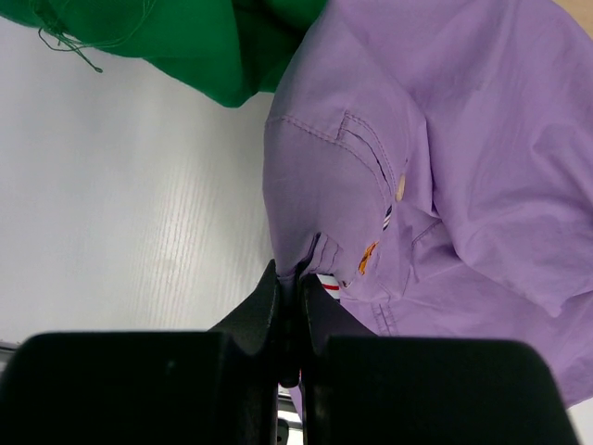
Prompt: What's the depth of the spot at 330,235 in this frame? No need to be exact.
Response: about 14 cm

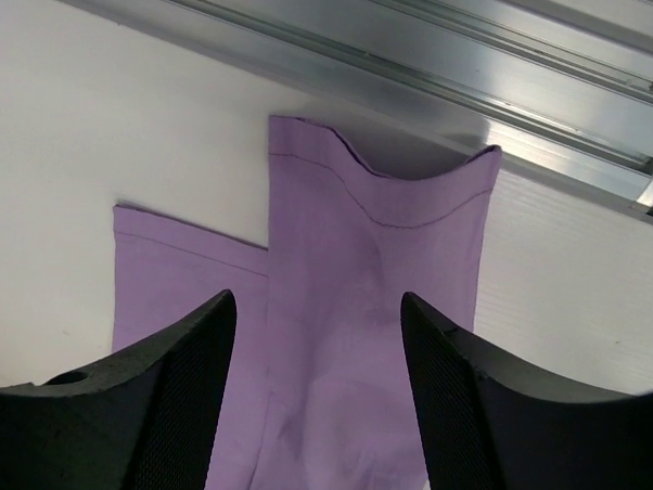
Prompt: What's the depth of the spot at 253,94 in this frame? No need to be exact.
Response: about 22 cm

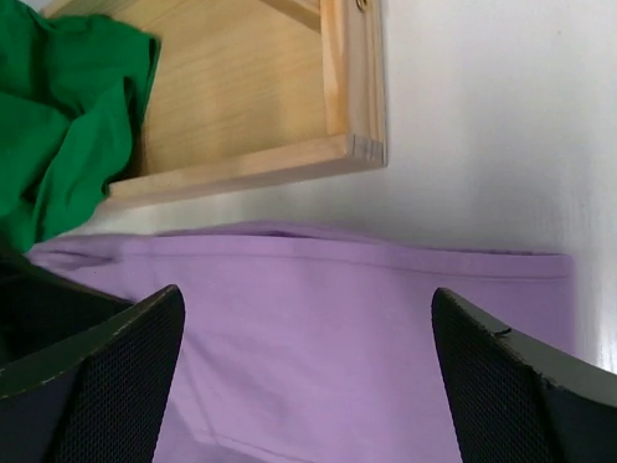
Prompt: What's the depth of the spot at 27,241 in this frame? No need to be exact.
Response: about 55 cm

